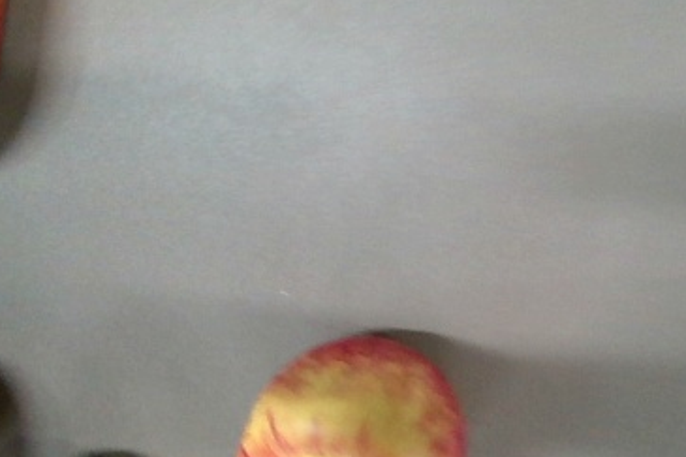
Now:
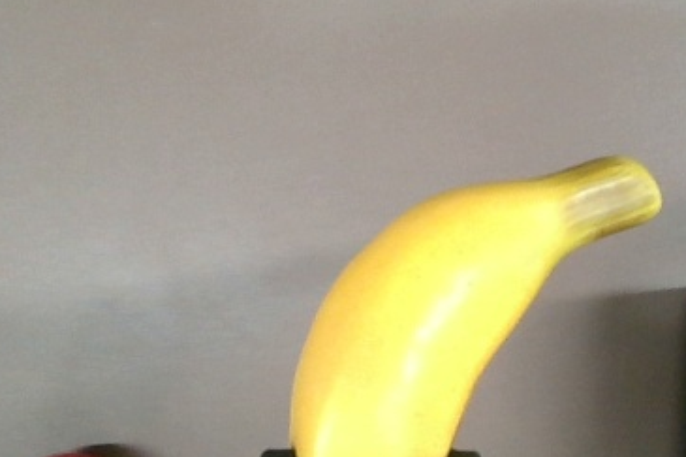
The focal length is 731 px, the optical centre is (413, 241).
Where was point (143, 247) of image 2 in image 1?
[567, 21]
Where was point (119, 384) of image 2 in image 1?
[471, 242]
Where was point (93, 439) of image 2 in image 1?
[408, 317]
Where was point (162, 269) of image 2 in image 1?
[591, 67]
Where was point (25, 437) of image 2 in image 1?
[298, 289]
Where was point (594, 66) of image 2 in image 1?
out of view
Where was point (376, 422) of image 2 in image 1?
out of view
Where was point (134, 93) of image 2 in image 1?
out of view
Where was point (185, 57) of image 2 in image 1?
out of view
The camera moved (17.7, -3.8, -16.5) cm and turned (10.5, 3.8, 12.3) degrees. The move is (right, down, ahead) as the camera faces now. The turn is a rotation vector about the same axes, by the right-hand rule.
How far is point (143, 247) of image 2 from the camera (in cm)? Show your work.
Match in image 1: (567, 21)
Lens distortion: small
Without the rotation = (567, 21) rotated by (-10.5, -3.8, -12.3) degrees = (478, 140)
Shift in x = 478 - 143 = 335 px
Pixels from centre = 478 - 413 = 65 px
Depth = (focal length * move right - pixels from centre * move ahead) / shift = (731 * 17.7 - 65 * (-16.5)) / 335 = (12938.7 - (-1072.5)) / 335 = 14011.2 / 335 = 41.8 cm
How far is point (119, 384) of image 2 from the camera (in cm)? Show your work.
Match in image 1: (471, 242)
Lens distortion: small
Without the rotation = (471, 242) rotated by (-10.5, -3.8, -12.3) degrees = (437, 369)
Shift in x = 437 - 119 = 318 px
Pixels from centre = 437 - 413 = 24 px
Depth = (focal length * move right - pixels from centre * move ahead) / shift = (731 * 17.7 - 24 * (-16.5)) / 318 = (12938.7 - (-396)) / 318 = 13334.7 / 318 = 41.9 cm
